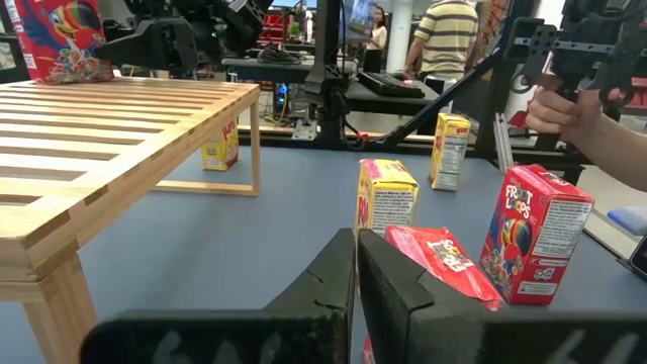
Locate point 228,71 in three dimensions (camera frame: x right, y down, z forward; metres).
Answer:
(-0.350, -0.409, 1.172)

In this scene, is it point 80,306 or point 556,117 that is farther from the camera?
point 556,117

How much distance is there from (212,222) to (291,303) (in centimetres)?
40.6

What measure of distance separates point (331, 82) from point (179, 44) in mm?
346

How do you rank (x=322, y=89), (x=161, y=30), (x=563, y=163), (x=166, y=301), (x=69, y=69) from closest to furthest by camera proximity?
1. (x=166, y=301)
2. (x=69, y=69)
3. (x=161, y=30)
4. (x=322, y=89)
5. (x=563, y=163)

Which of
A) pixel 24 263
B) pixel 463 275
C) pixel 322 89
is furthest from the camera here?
pixel 322 89

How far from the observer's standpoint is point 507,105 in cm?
72.0

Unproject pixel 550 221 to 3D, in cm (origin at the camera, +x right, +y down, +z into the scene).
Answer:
(19.9, 3.2, 28.8)

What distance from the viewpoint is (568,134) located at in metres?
0.423

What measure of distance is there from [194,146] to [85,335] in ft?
0.461

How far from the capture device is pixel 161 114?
267 millimetres

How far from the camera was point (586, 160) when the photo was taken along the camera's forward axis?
76.1 cm

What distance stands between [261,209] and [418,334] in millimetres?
440

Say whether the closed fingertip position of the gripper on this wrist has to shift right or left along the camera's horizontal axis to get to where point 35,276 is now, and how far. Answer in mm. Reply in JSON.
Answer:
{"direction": "left", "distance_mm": 110}

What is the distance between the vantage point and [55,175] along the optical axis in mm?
149

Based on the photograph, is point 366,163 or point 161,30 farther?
point 161,30

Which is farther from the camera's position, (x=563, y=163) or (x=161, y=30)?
(x=563, y=163)

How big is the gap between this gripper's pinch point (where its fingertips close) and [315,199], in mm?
408

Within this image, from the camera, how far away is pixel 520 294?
322 mm

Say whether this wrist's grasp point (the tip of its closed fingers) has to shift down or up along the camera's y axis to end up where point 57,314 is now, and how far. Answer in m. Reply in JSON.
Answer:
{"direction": "down", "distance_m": 0.029}

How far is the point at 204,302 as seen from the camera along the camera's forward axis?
0.308 meters

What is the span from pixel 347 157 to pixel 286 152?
0.134m

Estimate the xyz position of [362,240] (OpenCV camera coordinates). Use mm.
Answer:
(10, 16, 94)

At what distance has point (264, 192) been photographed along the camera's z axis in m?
0.530

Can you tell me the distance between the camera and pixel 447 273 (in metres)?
0.175

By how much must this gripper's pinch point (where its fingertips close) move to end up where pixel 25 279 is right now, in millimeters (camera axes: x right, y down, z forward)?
(-113, 13, 2)

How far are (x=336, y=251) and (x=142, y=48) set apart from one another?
1.380 ft
